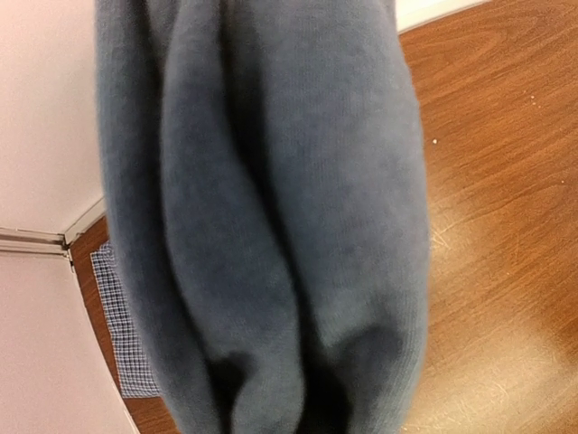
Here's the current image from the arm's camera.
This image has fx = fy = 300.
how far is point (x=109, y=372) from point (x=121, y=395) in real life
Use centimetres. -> Approx. 4cm.
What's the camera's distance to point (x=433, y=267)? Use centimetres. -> Approx. 26cm.
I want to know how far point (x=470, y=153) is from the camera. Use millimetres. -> Approx. 263mm.
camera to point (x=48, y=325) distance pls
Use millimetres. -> Approx. 327mm.
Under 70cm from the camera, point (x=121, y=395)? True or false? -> True.
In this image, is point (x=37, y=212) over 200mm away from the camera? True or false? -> True.
